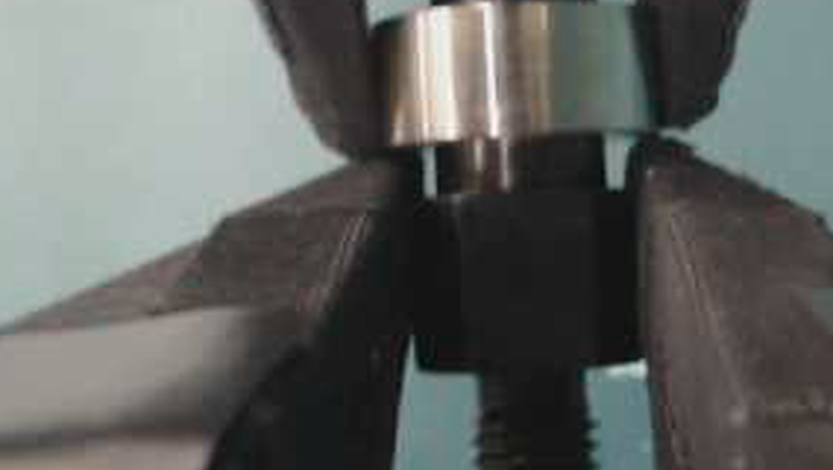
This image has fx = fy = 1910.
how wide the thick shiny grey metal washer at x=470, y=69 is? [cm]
approximately 1.1 cm
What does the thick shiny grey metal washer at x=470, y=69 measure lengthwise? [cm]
approximately 2.2 cm
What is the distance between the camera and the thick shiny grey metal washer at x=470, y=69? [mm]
approximately 155 mm
